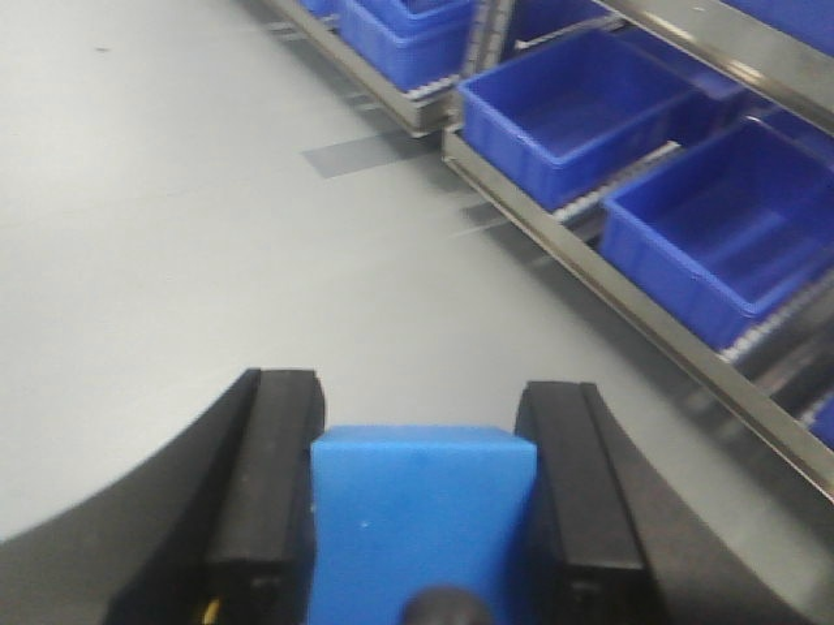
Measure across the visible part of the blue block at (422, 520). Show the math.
Physical size ≈ 2.6 cm
Opposite edges: (422, 426), (422, 587)
Apparent size = 587 − 426 = 161 px
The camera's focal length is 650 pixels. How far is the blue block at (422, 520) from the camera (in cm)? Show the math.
Depth = focal length × physical size ÷ apparent size = 650 × 2.6 ÷ 161 = 10.5 cm
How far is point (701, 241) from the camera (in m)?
1.43
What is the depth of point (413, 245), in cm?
164.3
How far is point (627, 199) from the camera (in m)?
1.36
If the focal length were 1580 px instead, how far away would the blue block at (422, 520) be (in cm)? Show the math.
Depth = focal length × physical size ÷ apparent size = 1580 × 2.6 ÷ 161 = 25.5 cm
